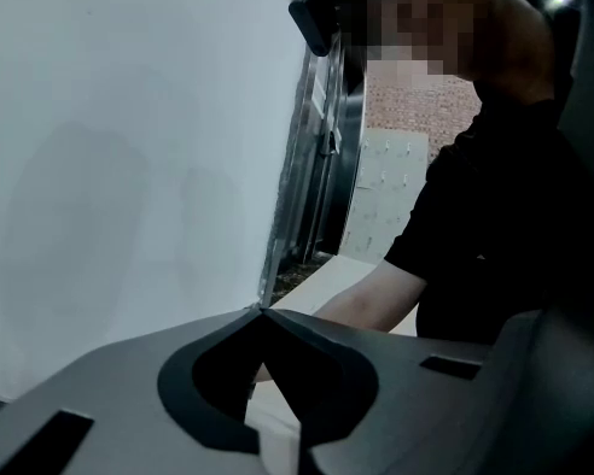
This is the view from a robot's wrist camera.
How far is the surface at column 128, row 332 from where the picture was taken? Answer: 23.6 cm
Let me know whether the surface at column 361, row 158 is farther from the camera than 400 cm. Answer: no
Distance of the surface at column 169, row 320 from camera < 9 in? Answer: no
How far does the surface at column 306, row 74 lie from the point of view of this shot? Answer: 53.0 cm
